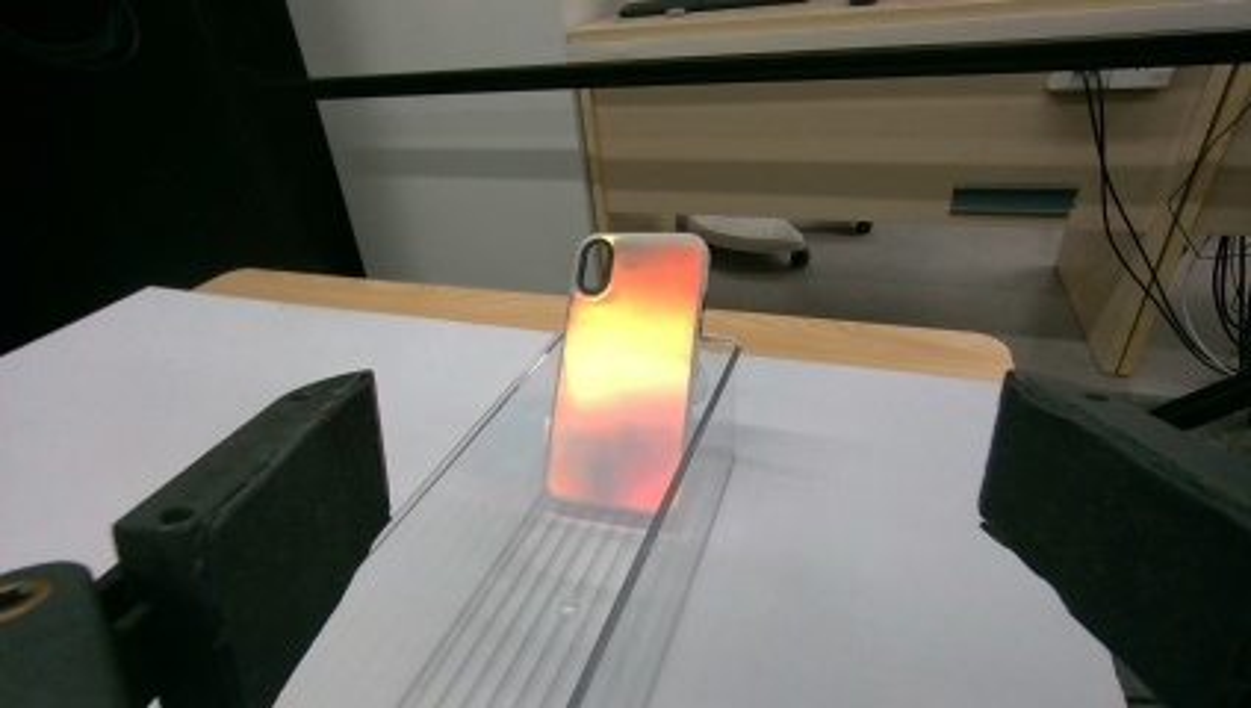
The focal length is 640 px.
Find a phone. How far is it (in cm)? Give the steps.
Position in the image: (641, 272)
Opposite edges: (607, 505), (649, 233)
Span in the image = √((649 − 607)² + (505 − 233)²) = 275 px
Physical span ≈ 14.2 cm
Distance = focal length × physical span ÷ span in the image = 640 × 14.2 ÷ 275 = 33.0 cm
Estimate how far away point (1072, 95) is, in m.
1.13
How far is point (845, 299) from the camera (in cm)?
176.8
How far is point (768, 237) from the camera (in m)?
1.89
